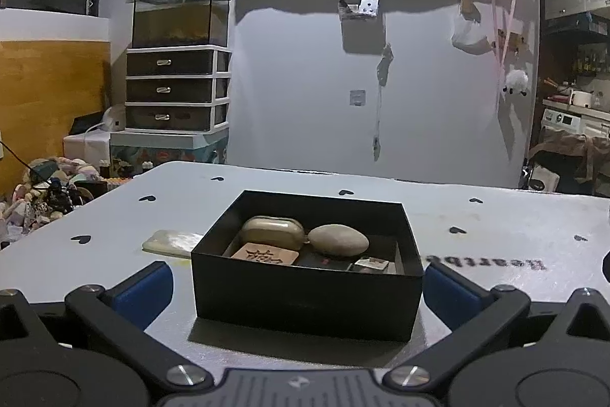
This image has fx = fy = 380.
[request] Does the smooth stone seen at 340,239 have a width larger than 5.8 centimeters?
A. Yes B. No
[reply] B
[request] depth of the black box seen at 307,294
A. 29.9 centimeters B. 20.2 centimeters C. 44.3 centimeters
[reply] A
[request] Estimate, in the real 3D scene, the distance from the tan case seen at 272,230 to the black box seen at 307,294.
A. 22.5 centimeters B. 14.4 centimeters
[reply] B
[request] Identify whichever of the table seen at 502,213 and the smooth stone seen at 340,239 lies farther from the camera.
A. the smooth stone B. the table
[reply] B
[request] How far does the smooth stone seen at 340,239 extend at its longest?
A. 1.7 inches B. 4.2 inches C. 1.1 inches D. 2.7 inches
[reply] D
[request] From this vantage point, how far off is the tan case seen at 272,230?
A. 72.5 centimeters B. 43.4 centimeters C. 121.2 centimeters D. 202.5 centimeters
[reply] B
